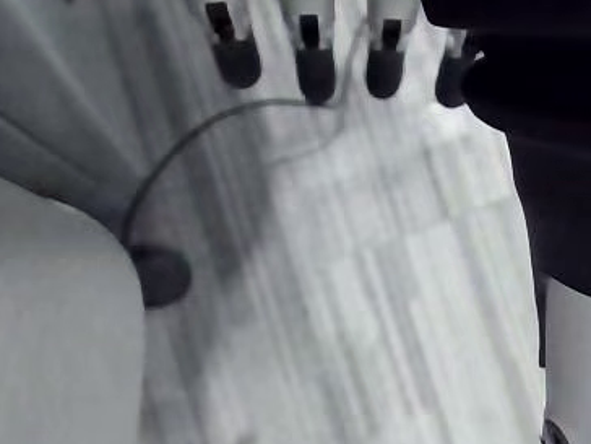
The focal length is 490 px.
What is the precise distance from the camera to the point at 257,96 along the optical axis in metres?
0.654

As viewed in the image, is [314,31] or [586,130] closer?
[586,130]

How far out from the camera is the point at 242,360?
24.89 inches

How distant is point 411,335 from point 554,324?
1.987 feet

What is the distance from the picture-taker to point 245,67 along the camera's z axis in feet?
0.639

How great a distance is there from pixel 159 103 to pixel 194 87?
1.85 inches

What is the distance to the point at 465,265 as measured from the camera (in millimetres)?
698

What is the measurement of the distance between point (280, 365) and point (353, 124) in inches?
13.16

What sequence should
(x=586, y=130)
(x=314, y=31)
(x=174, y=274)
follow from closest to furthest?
(x=586, y=130), (x=314, y=31), (x=174, y=274)

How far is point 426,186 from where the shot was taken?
0.693 m

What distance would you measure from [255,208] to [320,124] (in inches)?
5.75

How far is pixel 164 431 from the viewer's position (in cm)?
60.7

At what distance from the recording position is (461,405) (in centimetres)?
68.3

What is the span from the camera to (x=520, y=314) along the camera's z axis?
711mm

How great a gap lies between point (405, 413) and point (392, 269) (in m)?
0.194

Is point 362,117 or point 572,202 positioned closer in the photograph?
point 572,202

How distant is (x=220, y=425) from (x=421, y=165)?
43.0cm

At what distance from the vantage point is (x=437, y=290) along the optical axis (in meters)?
0.686

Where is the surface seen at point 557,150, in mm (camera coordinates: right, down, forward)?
(40, -11, 70)

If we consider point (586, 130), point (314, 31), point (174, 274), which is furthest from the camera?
point (174, 274)

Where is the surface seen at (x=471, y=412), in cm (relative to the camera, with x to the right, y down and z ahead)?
(25.1, 27.0, 68.6)

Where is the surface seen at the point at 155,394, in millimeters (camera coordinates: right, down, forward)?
(-160, 199, 609)

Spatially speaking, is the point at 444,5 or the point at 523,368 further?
the point at 523,368
